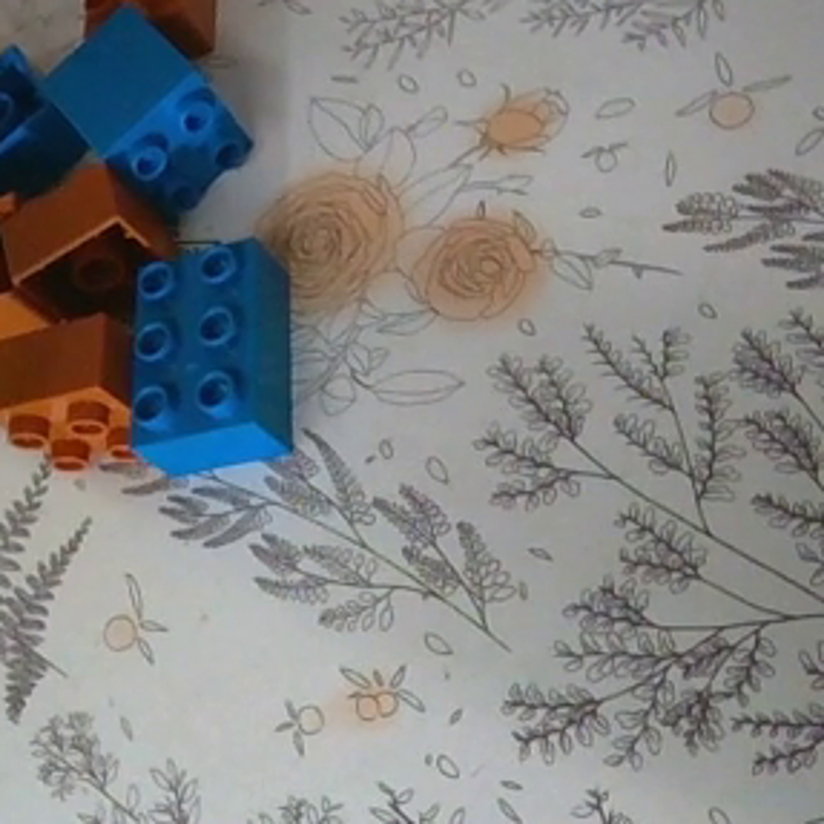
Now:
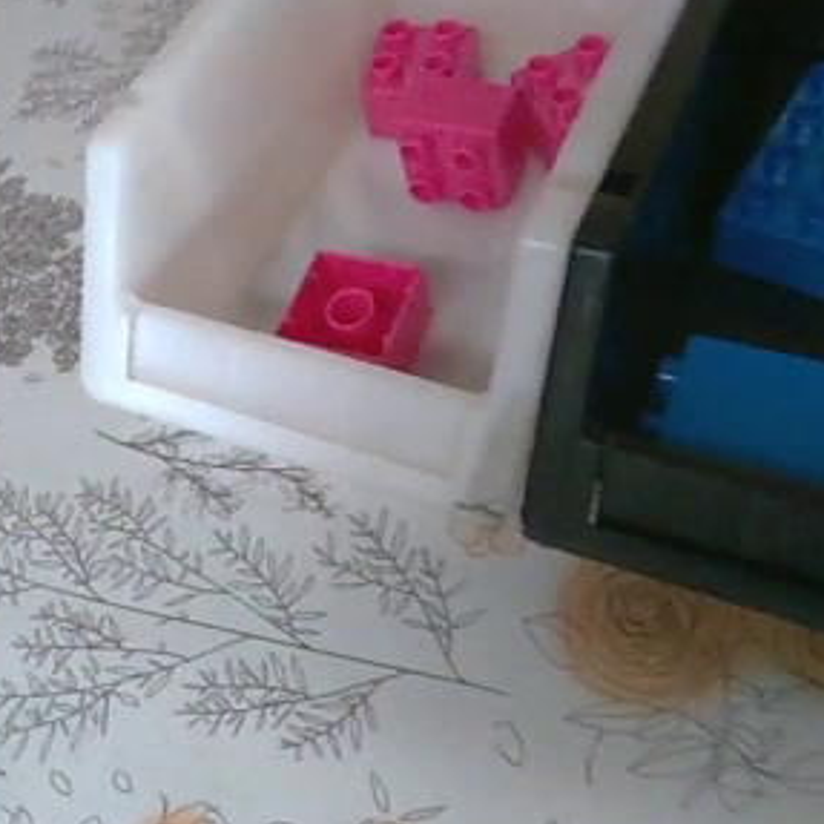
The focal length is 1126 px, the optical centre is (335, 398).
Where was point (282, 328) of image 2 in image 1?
out of view
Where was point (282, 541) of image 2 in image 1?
out of view
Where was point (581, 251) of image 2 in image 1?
out of view
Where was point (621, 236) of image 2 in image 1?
out of view
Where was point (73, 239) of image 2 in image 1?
out of view
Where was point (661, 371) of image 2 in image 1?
out of view
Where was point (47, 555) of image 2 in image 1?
out of view
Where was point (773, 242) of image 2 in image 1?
out of view
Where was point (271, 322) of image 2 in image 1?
out of view
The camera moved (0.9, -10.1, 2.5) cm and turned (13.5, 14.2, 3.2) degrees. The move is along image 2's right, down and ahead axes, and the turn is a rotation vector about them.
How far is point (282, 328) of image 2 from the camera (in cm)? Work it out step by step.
Match in image 1: out of view, so can't triangulate
Estimated depth ~ 29.5 cm
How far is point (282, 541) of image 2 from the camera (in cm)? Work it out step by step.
Match in image 1: out of view, so can't triangulate
Estimated depth ~ 28.9 cm
